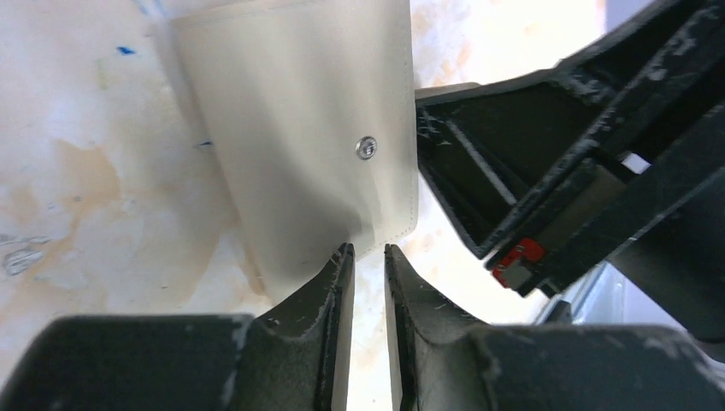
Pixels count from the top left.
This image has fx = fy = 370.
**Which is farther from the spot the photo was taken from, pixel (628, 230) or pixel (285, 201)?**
Pixel (285, 201).

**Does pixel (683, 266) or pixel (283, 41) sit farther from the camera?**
Pixel (283, 41).

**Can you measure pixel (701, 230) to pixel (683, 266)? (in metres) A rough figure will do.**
Around 0.01m.

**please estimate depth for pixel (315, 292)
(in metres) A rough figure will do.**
Around 0.10m.

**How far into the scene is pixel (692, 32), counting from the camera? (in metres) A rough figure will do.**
Around 0.08m.

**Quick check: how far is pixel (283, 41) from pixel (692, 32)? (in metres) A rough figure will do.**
Around 0.11m.

